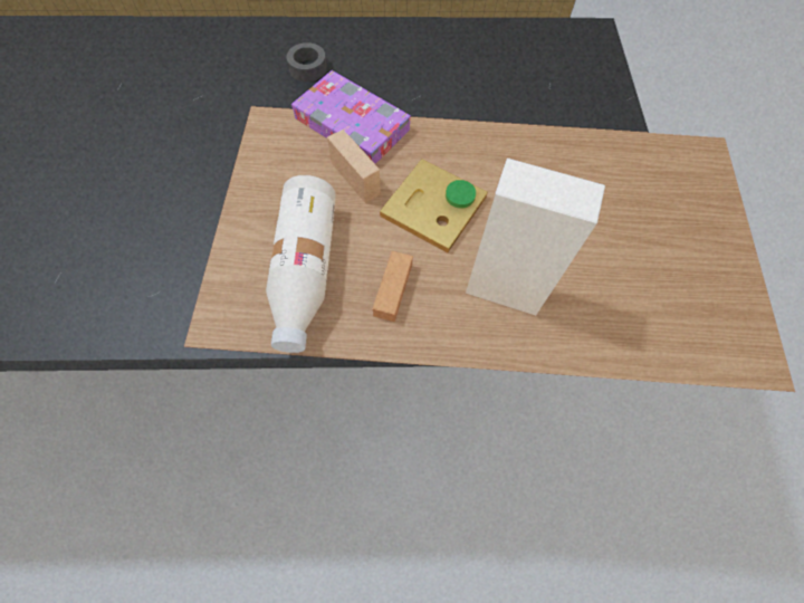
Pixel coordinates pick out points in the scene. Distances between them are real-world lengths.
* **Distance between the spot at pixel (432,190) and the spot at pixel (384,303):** 0.151 meters
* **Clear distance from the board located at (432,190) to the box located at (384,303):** 0.033 meters
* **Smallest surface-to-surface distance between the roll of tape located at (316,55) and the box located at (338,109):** 0.023 meters
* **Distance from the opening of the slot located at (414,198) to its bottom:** 0.005 meters
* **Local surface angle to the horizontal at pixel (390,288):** 0 degrees
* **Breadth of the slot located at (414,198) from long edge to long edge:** 0.011 meters
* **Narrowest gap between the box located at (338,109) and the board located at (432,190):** 0.042 meters
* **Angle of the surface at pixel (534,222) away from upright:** 0 degrees
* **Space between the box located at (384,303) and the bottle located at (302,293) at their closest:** 0.047 meters
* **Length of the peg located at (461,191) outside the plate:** 0.007 meters
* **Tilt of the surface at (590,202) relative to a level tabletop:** 0 degrees
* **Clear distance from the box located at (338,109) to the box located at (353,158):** 0.006 meters
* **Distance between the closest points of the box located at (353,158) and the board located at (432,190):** 0.016 meters
